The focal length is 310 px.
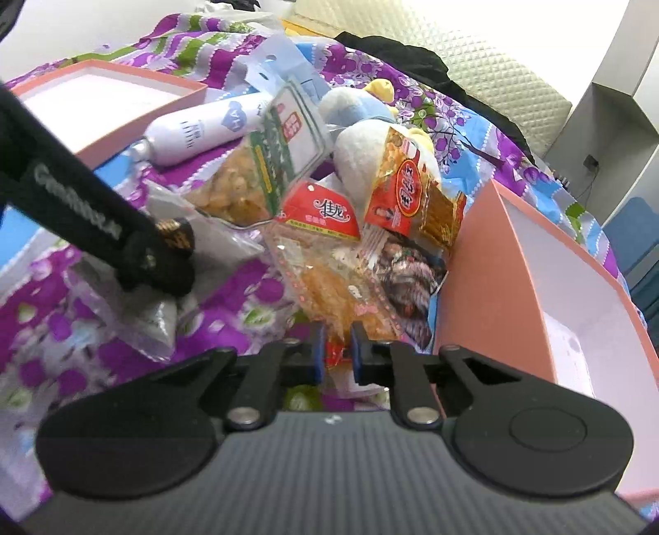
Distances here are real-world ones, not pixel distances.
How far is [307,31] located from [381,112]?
1.54 meters

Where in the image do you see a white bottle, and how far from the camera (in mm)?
(202, 132), 302 mm

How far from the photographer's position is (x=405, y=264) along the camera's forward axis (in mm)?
270

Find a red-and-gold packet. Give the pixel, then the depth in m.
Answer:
(404, 194), 0.263 m

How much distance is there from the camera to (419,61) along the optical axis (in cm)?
78.0

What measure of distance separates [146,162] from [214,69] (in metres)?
0.39

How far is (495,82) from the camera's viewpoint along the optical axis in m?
1.42

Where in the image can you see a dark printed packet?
(408,276)

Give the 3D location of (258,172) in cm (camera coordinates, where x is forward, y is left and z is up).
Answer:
(18.8, 4.8, 5.3)

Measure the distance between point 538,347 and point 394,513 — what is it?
5.32 inches

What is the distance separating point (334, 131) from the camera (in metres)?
0.34

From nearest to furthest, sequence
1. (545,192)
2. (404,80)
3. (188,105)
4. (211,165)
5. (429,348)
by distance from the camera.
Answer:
(429,348) < (211,165) < (188,105) < (404,80) < (545,192)

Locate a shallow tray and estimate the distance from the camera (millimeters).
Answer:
[103,99], 339 millimeters

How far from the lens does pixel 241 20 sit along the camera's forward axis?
0.81 metres

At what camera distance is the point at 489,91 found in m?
1.46

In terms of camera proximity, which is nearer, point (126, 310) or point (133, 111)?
point (126, 310)

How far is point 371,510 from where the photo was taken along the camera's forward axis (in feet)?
0.11

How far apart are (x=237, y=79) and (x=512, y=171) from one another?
0.58 m

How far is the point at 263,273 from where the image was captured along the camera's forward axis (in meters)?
0.24

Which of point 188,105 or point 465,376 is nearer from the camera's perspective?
point 465,376

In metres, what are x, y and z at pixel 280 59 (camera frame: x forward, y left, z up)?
(0.421, 0.087, 0.317)

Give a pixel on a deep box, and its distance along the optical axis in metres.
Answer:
(515, 264), 0.190 metres

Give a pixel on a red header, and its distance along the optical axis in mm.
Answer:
(321, 210), 180 mm
